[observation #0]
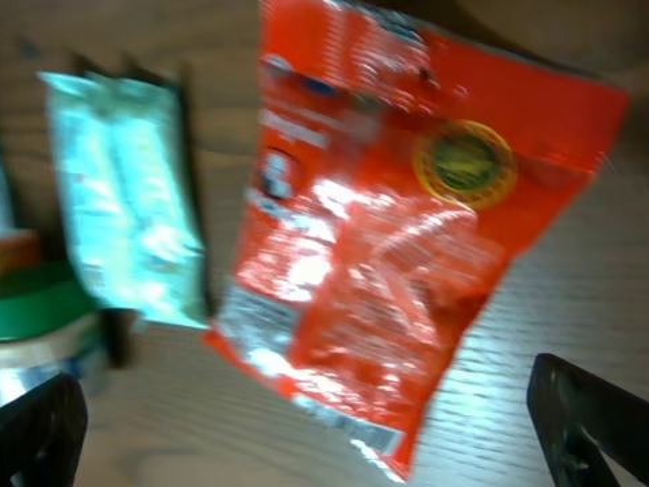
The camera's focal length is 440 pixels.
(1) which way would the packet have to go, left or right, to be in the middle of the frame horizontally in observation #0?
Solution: right
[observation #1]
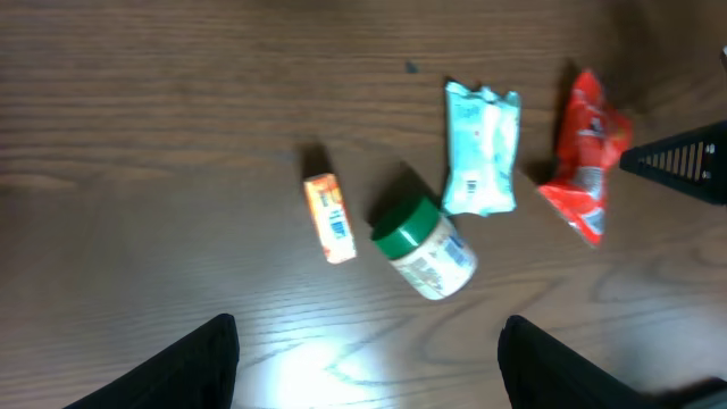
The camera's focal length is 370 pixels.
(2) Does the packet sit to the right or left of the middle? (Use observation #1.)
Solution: right
